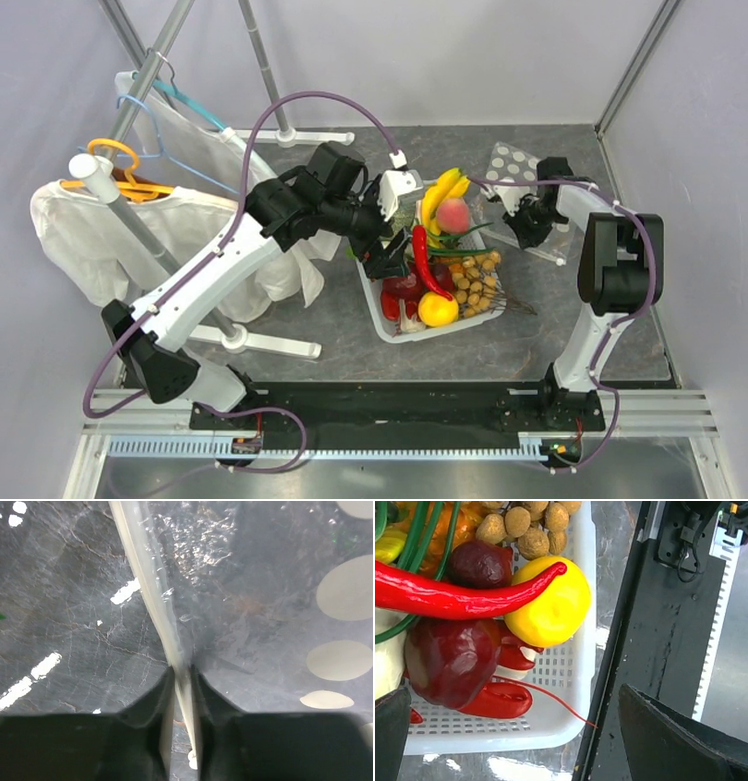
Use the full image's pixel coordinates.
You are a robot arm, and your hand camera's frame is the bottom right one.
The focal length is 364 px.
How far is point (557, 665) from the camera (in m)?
0.350
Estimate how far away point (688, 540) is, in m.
0.447
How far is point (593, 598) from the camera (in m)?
0.324
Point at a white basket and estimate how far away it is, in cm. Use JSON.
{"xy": [578, 686], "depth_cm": 32.4}
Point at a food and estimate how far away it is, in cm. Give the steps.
Position in the image: (452, 663)
Opposite edges: (405, 663), (497, 664)
Apparent span = √((497 − 405)² + (664 − 663)²) = 92 px
Physical span ≈ 7.2 cm
Distance = focal length × physical span ÷ apparent span = 364 × 7.2 ÷ 92 = 28.5 cm
